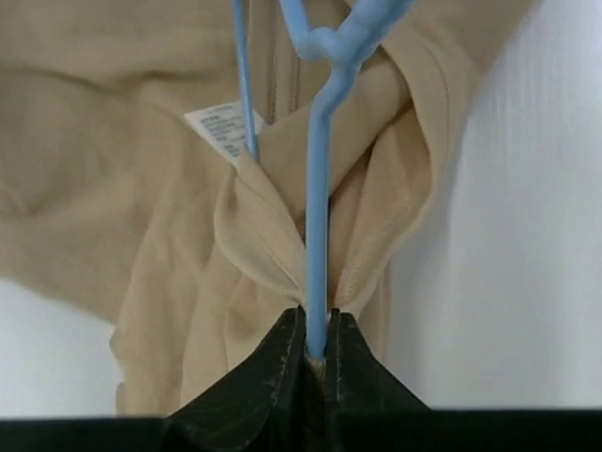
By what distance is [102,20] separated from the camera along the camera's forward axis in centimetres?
26.8

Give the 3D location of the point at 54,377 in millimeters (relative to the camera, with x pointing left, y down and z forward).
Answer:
(133, 82, 311)

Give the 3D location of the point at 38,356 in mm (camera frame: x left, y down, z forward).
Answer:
(142, 71, 312)

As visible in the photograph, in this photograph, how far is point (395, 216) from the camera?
0.213 metres

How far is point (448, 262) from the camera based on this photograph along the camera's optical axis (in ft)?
0.871

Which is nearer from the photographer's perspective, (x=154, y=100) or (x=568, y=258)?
(x=568, y=258)

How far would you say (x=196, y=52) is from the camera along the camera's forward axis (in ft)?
0.875

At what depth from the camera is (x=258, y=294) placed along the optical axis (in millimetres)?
216

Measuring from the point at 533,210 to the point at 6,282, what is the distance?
0.276 meters

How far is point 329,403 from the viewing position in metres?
0.085

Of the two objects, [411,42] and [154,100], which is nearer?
[411,42]

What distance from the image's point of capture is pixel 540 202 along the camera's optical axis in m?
0.256

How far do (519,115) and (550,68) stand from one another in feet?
0.084

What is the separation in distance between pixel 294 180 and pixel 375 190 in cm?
3.1

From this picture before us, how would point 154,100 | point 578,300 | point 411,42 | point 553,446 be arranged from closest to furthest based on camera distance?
point 553,446, point 411,42, point 578,300, point 154,100

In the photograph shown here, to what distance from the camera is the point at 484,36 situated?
0.247m

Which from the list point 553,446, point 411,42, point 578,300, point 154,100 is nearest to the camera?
point 553,446

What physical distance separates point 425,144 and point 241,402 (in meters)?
0.160

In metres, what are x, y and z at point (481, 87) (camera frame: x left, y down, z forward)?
(-0.083, -0.064, 0.257)

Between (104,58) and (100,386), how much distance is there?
0.548ft

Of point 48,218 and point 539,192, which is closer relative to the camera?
point 539,192

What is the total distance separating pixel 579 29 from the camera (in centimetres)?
25.1

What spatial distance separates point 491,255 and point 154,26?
0.189m
